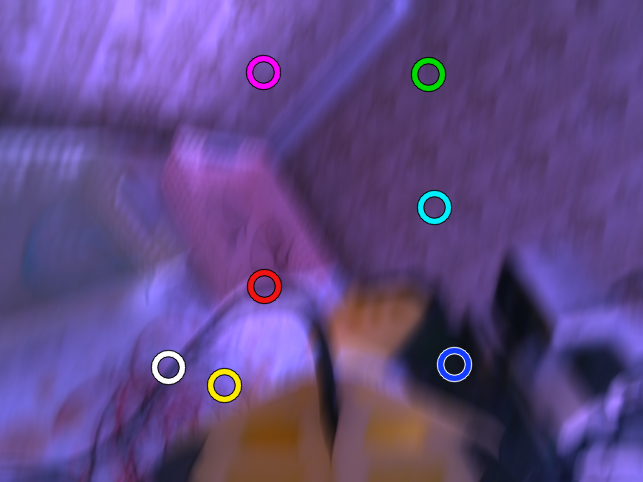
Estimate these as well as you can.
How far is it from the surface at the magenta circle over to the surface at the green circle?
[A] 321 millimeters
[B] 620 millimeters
A

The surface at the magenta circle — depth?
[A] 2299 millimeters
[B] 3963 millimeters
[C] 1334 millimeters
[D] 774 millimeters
D

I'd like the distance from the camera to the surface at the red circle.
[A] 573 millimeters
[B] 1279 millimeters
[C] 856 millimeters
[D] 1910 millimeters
A

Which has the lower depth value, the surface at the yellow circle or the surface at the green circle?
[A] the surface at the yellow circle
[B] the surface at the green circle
A

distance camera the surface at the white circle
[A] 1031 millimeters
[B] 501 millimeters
B

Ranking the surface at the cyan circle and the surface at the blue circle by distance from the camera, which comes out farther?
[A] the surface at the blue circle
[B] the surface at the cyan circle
B

